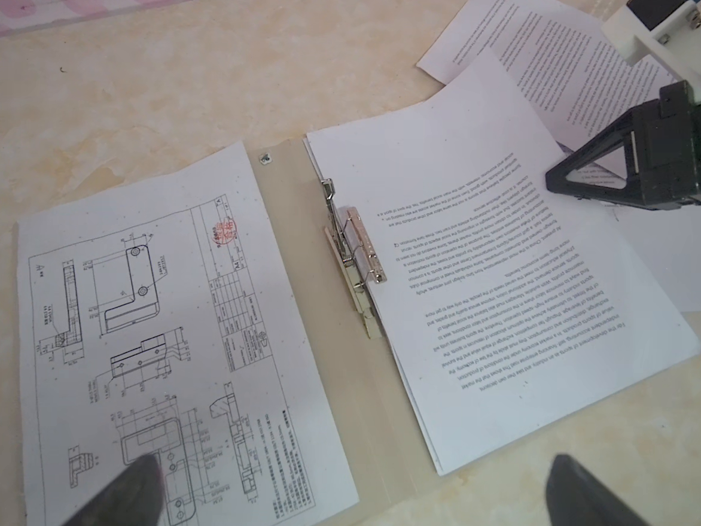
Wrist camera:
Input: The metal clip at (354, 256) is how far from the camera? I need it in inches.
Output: 13.5 inches
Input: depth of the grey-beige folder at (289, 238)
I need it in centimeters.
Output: 35.9 centimeters
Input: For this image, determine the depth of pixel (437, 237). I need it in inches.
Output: 14.4 inches
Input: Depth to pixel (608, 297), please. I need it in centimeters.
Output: 35.1 centimeters
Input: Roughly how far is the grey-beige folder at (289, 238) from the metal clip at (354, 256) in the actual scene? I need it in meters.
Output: 0.062 meters
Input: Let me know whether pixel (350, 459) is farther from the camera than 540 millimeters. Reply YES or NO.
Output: NO
